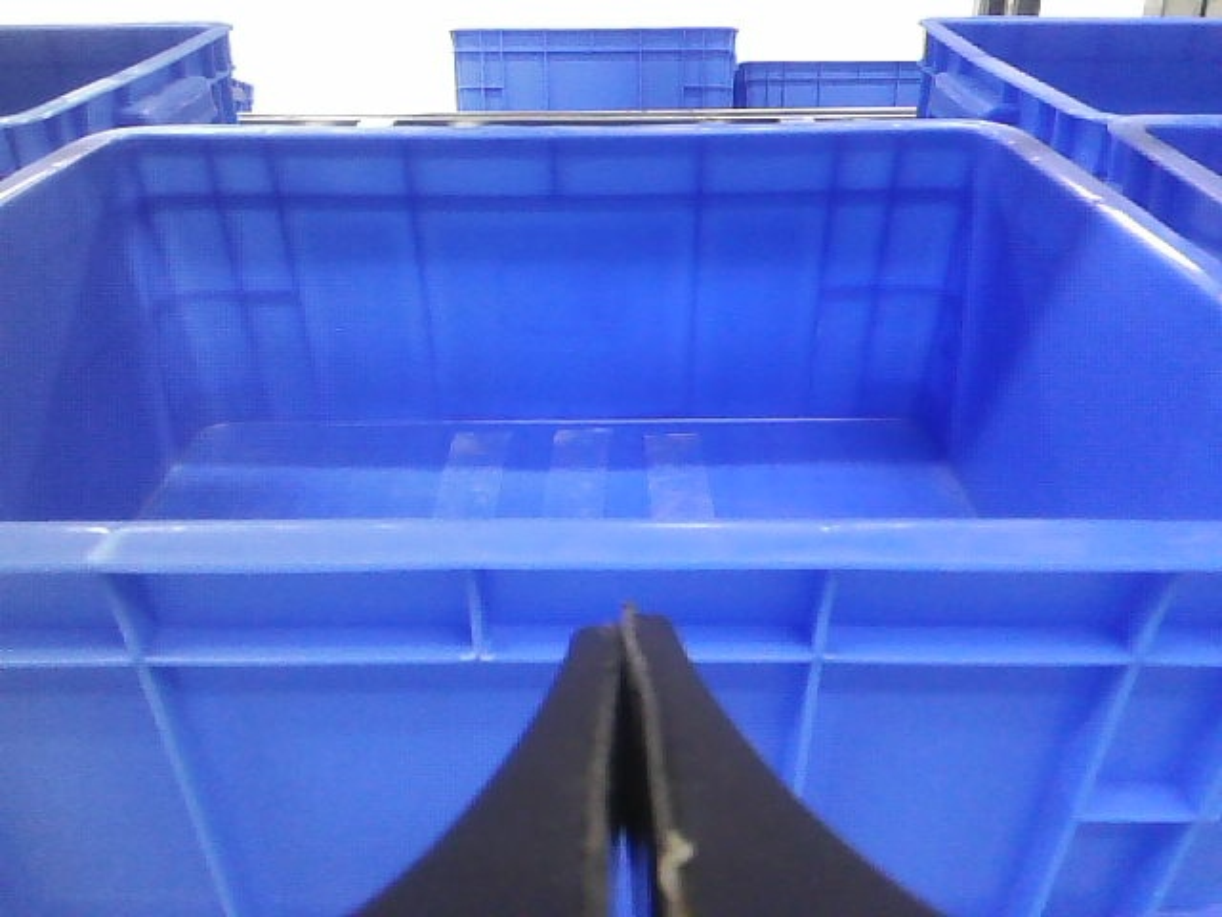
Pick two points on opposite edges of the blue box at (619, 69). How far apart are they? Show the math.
Physical span ≈ 41.1 cm
Edges: (455, 69), (734, 69)
Apparent span = 734 − 455 = 279 px
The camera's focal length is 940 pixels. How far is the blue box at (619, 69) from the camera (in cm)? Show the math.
Depth = focal length × physical span ÷ apparent span = 940 × 41.1 ÷ 279 = 138.5 cm
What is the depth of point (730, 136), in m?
0.438
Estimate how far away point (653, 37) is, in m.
1.374
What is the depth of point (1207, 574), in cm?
17.8
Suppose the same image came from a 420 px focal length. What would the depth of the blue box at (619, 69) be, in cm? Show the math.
Depth = focal length × physical span ÷ apparent span = 420 × 41.1 ÷ 279 = 61.9 cm
